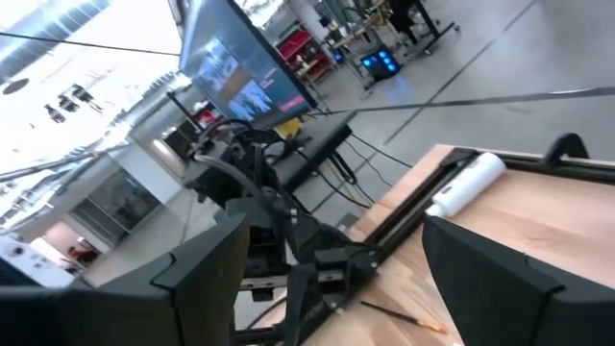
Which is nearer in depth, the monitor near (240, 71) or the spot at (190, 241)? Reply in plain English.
Measured from the camera, the closer of the monitor near (240, 71) and the spot at (190, 241) is the spot at (190, 241).

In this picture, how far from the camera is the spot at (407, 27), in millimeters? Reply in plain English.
The spot at (407, 27) appears at a camera distance of 4479 millimeters.

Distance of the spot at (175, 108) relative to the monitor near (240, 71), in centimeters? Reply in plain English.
The vector from the monitor near (240, 71) to the spot at (175, 108) has a length of 434.2 centimeters.

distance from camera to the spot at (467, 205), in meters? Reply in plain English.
The range from the camera to the spot at (467, 205) is 0.585 meters.

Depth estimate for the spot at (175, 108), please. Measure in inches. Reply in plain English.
From where the picture was taken, the spot at (175, 108) is about 189.3 inches away.

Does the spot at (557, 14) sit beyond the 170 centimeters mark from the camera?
Yep

